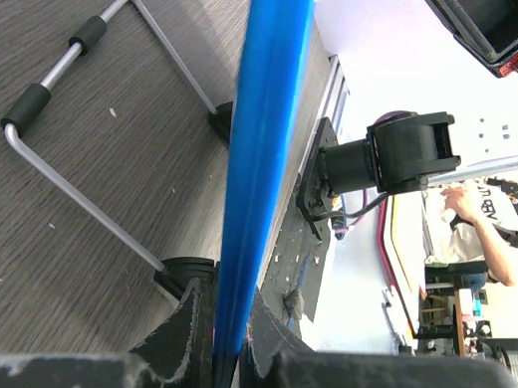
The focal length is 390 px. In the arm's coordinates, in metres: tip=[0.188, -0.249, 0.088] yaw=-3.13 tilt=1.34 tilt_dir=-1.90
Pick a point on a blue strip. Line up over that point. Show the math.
Blue strip: at (280, 25)
Where the gripper would land: (94, 303)
Offset right in the image ≈ -0.089 m (as if seen from straight overhead; perspective puts the point's pixel right of the landing spot)
Offset up in the image ≈ 0.010 m
Image right, in the arm's axes = (cos(yaw), sin(yaw)) = (cos(-3.13), sin(-3.13)) = (-1.000, -0.012)
Image up, in the arm's axes = (-sin(yaw), cos(yaw)) = (0.012, -1.000)
Move = offset right × image right + offset up × image up = -0.089 × (-1.000, -0.012) + 0.010 × (0.012, -1.000) = (0.089, -0.009) m
New position = tip + move = (0.188, -0.249) + (0.089, -0.009) = (0.277, -0.258) m
Length of the move = √(0.089² + (-0.009)²) = 0.089 m
Already lined up (within 0.02 m)? 0.089 ≥ 0.02, so no
